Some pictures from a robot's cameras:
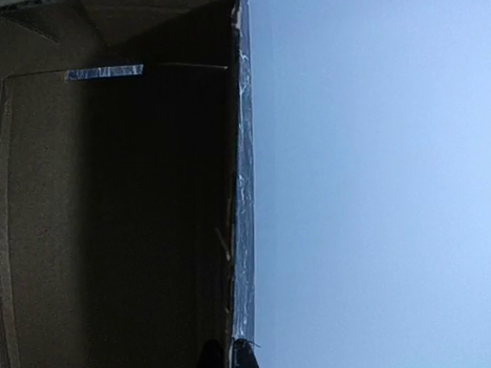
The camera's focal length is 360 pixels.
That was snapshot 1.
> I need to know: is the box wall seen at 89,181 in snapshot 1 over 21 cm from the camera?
No.
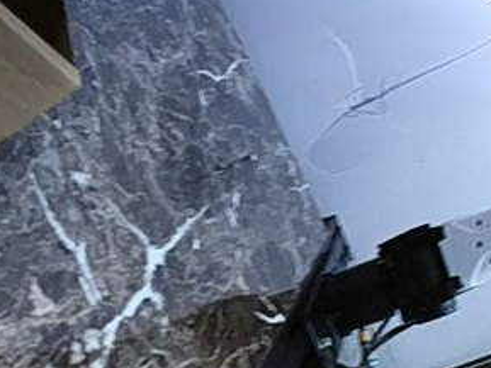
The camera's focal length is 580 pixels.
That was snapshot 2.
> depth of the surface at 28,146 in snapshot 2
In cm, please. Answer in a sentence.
That's 25.9 cm.
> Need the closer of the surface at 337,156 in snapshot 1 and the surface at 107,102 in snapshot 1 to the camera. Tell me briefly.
Closer: the surface at 107,102 in snapshot 1
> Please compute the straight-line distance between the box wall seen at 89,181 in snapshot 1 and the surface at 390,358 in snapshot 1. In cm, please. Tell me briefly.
Somewhere around 69.2 cm.
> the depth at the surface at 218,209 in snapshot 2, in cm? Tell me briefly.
About 44.0 cm from the camera.
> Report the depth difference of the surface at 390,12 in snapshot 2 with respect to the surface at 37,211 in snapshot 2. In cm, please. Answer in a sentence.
The surface at 390,12 in snapshot 2 is 48.3 cm farther back.
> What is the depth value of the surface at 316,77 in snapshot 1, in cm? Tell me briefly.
Somewhere near 64.2 cm.
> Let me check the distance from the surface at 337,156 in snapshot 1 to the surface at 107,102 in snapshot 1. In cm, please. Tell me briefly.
54.9 cm or so.
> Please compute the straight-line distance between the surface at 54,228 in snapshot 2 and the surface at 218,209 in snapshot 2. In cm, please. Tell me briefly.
Approximately 19.5 cm.
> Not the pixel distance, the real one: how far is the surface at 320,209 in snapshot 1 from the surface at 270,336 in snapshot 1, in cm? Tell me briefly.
Looks like 26.9 cm.
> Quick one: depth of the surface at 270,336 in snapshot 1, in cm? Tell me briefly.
Roughly 66.3 cm from the viewpoint.
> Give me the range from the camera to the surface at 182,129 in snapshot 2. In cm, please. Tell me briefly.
Estimated at 43.7 cm.
